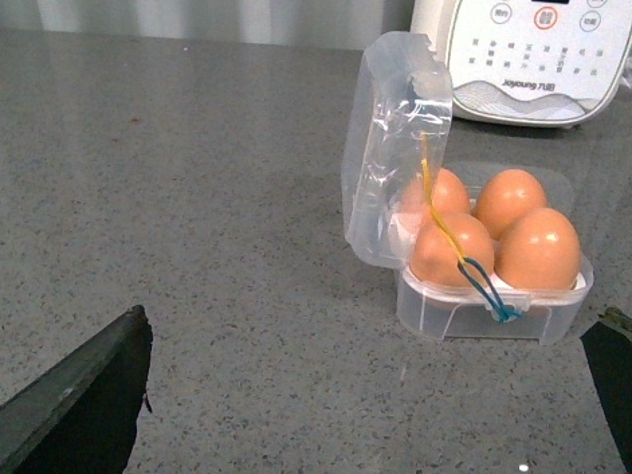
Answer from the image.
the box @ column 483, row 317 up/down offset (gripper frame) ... 11 centimetres down
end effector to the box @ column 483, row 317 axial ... 13 centimetres
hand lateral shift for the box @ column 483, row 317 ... 7 centimetres to the right
